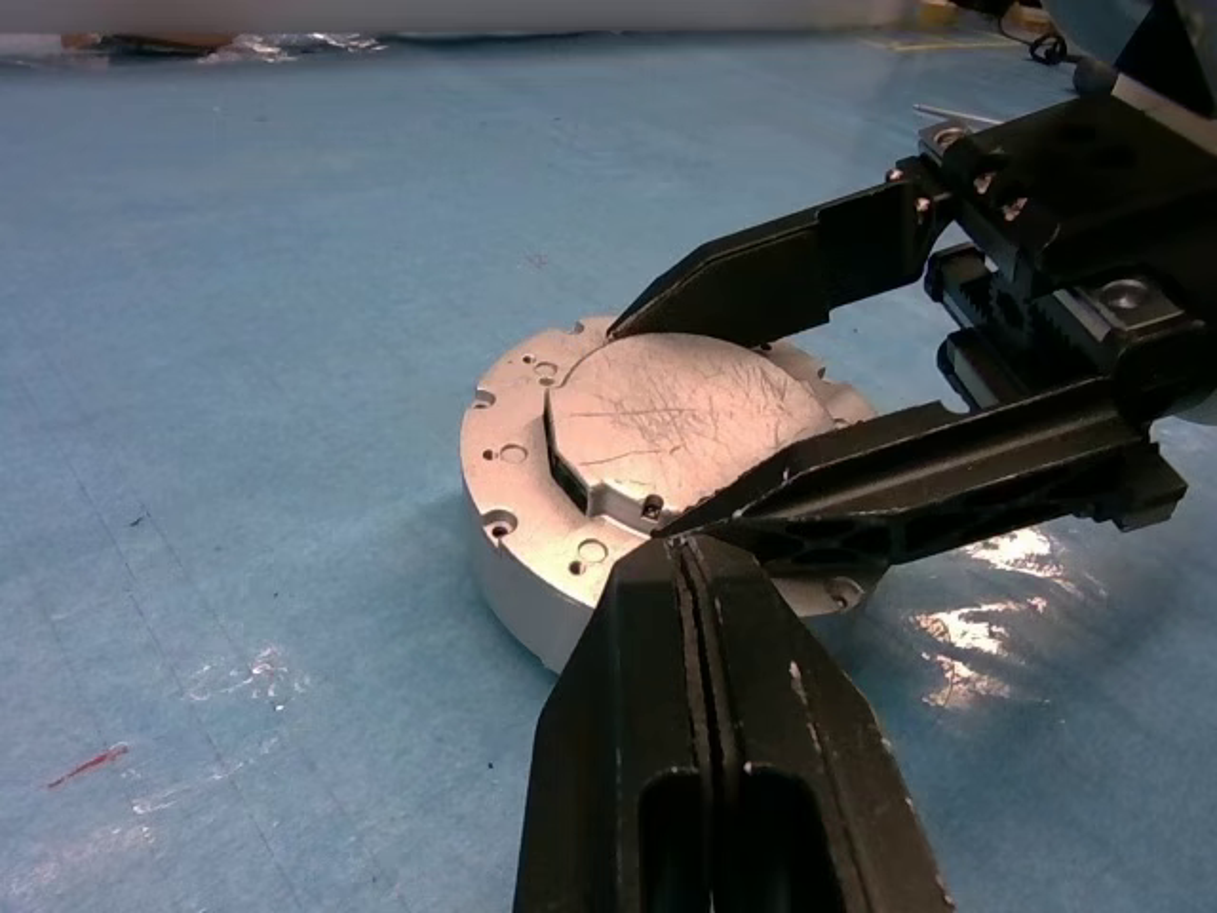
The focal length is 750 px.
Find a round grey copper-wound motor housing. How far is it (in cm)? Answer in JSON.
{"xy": [594, 438], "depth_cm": 14.2}
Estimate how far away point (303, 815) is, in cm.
12.7
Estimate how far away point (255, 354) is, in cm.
22.8
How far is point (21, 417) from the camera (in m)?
0.193
